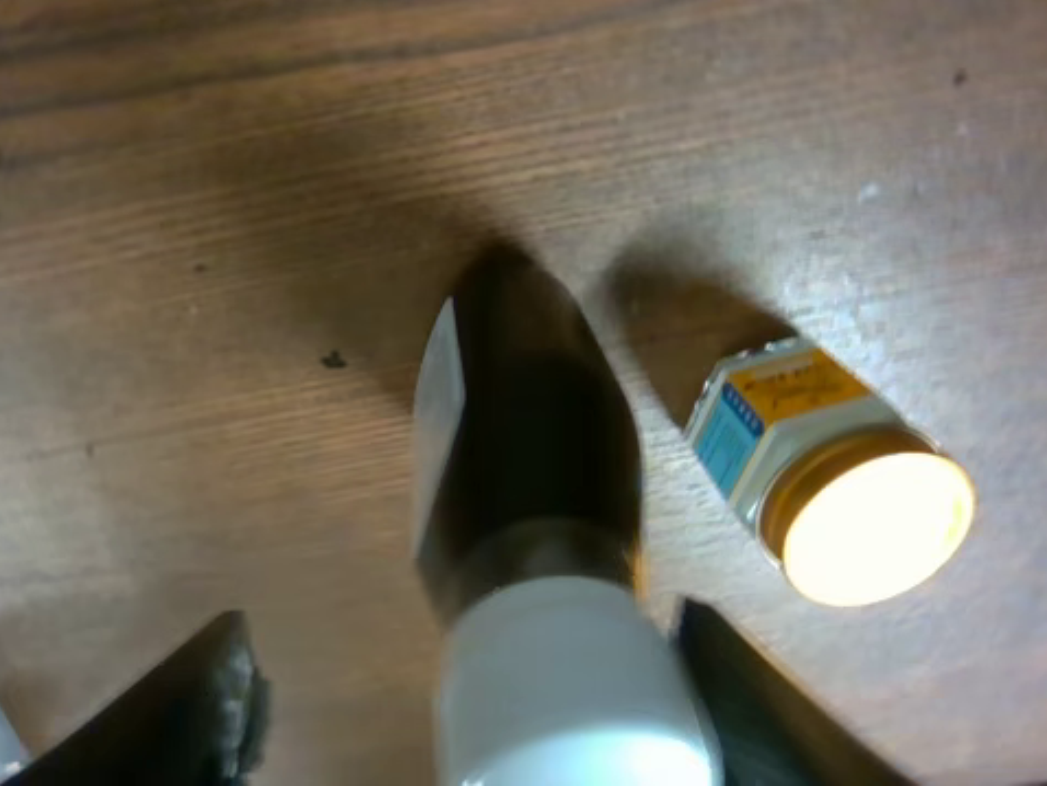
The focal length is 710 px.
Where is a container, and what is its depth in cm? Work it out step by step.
Position in the image: (850, 498)
Edge pixels: (760, 540), (886, 403)
Span in pixels = √((886 − 760)² + (540 − 403)²) = 186 px
Actual span ≈ 3.8 cm
Depth = focal length × actual span ÷ span in pixels = 710 × 3.8 ÷ 186 = 14.5 cm
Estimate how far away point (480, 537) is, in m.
0.10
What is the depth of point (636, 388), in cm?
18.1
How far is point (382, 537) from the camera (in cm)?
19.9
